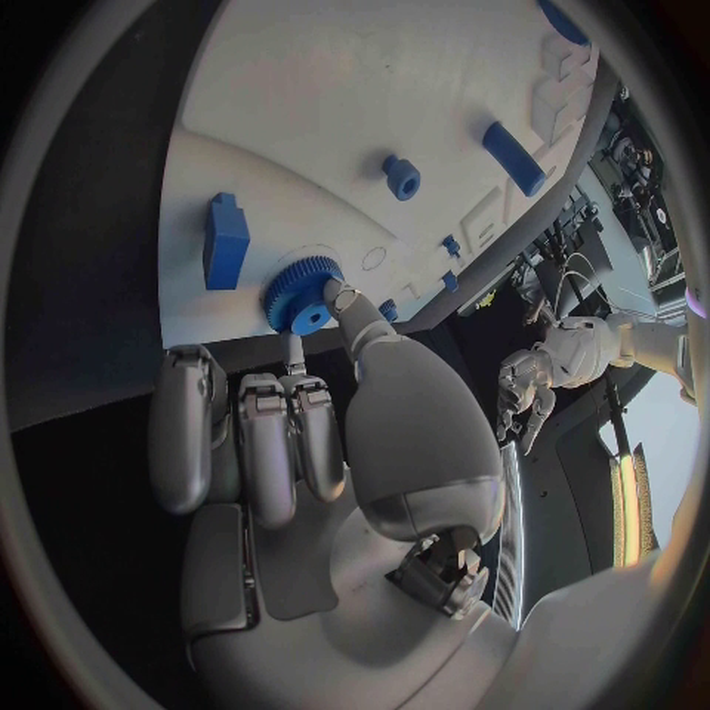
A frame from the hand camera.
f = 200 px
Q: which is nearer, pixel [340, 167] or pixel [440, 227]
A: Pixel [340, 167]
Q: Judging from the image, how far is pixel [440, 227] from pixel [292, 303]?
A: About 14.5cm
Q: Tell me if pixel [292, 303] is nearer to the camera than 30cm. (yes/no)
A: Yes
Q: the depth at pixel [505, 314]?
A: About 199.7cm
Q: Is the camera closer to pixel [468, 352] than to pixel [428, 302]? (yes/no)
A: No
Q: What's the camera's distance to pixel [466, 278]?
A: About 38.9cm
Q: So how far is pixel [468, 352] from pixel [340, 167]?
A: About 296.4cm
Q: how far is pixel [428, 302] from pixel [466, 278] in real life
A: About 11.0cm
